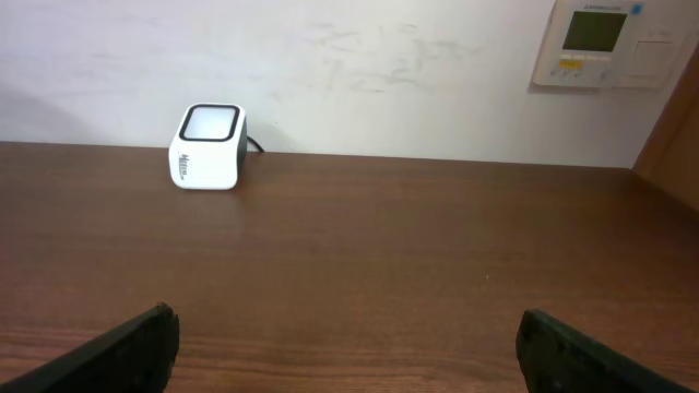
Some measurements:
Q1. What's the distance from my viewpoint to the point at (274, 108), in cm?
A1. about 59 cm

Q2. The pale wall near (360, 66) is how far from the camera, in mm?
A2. about 558 mm

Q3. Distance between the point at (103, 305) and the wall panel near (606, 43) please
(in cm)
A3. about 72 cm

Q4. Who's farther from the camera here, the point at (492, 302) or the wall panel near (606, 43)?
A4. the wall panel near (606, 43)

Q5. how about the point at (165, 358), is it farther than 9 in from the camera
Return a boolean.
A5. false

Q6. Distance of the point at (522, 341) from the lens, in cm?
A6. about 9 cm

